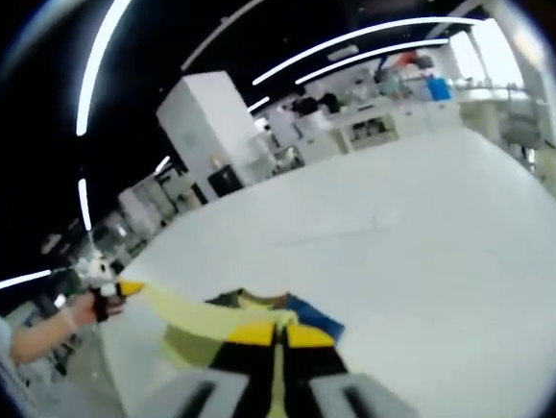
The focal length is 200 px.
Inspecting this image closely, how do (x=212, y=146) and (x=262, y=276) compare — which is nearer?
(x=262, y=276)

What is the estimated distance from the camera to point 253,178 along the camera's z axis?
3.056 metres

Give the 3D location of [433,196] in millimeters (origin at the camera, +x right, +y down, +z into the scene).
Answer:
(346, -37, 352)

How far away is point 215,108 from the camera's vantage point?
2.735 m

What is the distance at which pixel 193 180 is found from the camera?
3.364 metres

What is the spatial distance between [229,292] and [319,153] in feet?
7.168

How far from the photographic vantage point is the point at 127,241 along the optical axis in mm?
4341

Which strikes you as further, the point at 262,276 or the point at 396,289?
the point at 262,276

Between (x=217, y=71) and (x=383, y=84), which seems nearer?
(x=217, y=71)

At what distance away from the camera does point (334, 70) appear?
16.295ft

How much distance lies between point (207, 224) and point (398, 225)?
3.041 ft

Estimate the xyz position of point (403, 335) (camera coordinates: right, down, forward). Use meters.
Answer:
(0.152, 0.146, 0.170)

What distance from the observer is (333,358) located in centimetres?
6.8

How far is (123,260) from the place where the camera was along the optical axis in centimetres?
404.7

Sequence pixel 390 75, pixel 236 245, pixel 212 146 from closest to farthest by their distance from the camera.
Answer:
pixel 236 245, pixel 212 146, pixel 390 75

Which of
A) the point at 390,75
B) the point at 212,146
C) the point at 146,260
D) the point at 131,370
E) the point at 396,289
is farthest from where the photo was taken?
the point at 390,75

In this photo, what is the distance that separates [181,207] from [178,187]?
586mm

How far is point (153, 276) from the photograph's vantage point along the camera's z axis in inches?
30.33

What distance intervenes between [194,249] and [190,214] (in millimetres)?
957

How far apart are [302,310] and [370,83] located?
6465 mm

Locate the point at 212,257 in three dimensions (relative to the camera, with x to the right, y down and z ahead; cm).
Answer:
(-21.7, 15.7, 63.0)

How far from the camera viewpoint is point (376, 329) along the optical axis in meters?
0.199

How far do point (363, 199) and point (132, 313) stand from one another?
0.874 m
